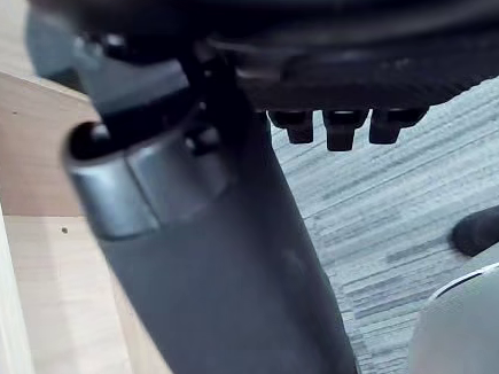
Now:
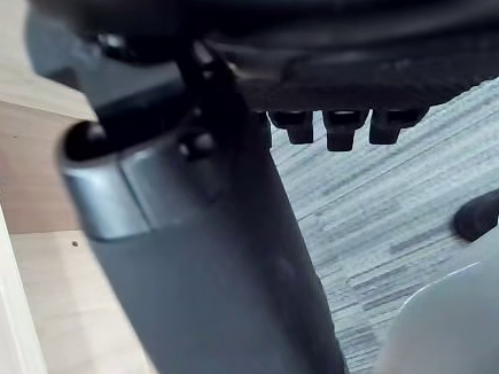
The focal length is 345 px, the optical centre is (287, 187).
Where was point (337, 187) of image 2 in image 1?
[338, 192]
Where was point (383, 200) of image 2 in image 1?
[383, 208]
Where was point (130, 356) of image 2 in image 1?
[112, 350]
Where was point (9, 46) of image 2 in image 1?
[20, 18]
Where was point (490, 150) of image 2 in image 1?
[493, 166]
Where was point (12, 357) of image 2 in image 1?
out of view
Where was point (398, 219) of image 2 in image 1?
[397, 229]
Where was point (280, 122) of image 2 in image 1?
on the gripper
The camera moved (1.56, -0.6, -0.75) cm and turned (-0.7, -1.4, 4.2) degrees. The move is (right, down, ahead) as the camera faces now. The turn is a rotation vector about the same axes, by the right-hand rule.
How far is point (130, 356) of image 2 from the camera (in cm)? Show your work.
In image 1: (112, 350)
Lens distortion: small
With the camera's turn undone = (112, 350) rotated by (0.7, 1.4, -4.2) degrees = (135, 355)
Parallax in x = 135 - 130 = 5 px, too small to triangulate
Depth ≈ 70.8 cm
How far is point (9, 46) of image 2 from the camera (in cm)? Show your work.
In image 1: (20, 18)
Lens distortion: small
With the camera's turn undone = (20, 18) rotated by (0.7, 1.4, -4.2) degrees = (20, 35)
Parallax in x = 20 - 9 = 11 px
Pixels from centre = 20 - 287 = -267 px
Depth = (focal length × move right - pixels from centre × move ahead) / parallax = (345 × 1.56 - (-267) × (-0.75)) / 11 = (538.2 - 200.25) / 11 = 337.95 / 11 = 30.7 cm
